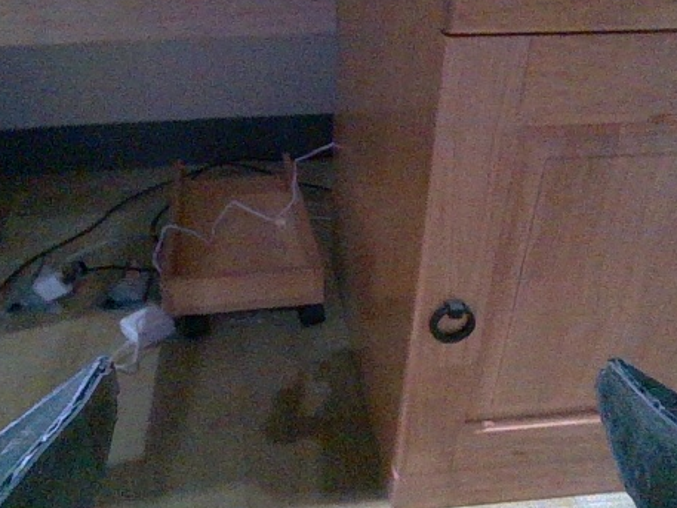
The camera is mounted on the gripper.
The cabinet door seen at (x=585, y=258) vs the surface at (x=188, y=456), which is nearer the lens?
=> the cabinet door seen at (x=585, y=258)
What distance is there between the cabinet door seen at (x=585, y=258) and the surface at (x=188, y=456)? Give it in cm. Roughly is fine. Say it as you would aloud.
=> fifty-three centimetres
Tell me how far it is between the surface at (x=648, y=227) and the surface at (x=122, y=326). Give it in cm. Roughly is fine. Say it as you would aloud.
=> seventy-seven centimetres
Quick one: depth of the surface at (x=648, y=227)? Give it in cm. Roughly is fine. Say it as you would aloud.
=> fifty centimetres
